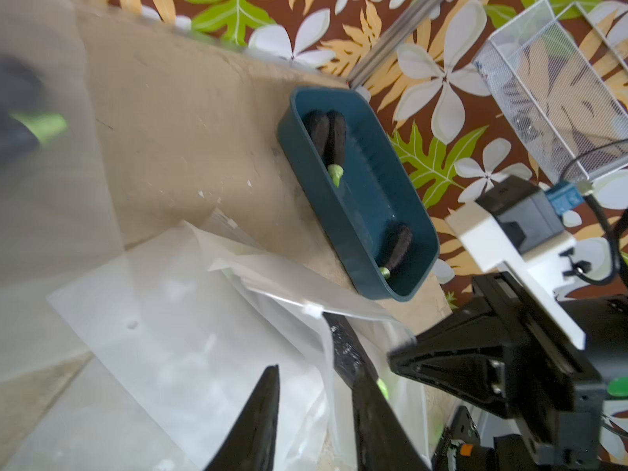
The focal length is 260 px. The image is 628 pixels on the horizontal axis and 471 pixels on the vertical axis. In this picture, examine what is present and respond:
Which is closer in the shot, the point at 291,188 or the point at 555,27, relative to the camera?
the point at 291,188

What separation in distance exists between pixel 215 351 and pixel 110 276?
0.116 m

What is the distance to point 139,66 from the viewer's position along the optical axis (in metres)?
0.326

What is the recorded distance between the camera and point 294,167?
1.373 ft

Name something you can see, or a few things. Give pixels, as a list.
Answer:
- eggplant (346, 350)

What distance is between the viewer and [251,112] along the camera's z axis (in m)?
0.419

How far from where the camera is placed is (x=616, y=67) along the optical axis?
419 millimetres

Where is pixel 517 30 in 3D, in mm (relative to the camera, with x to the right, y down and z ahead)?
(354, -333, 444)

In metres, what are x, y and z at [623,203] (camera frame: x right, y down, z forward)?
(0.539, -0.053, 0.445)

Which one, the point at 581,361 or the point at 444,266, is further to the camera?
the point at 444,266

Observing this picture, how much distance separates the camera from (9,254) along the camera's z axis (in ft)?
0.673

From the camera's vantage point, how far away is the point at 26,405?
187mm

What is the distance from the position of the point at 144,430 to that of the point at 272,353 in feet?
0.423

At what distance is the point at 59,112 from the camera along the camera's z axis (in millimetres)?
230

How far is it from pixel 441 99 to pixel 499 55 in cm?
20.1

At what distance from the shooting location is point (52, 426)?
0.628 feet

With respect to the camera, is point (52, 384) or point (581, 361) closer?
point (581, 361)

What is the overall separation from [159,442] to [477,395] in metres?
0.252
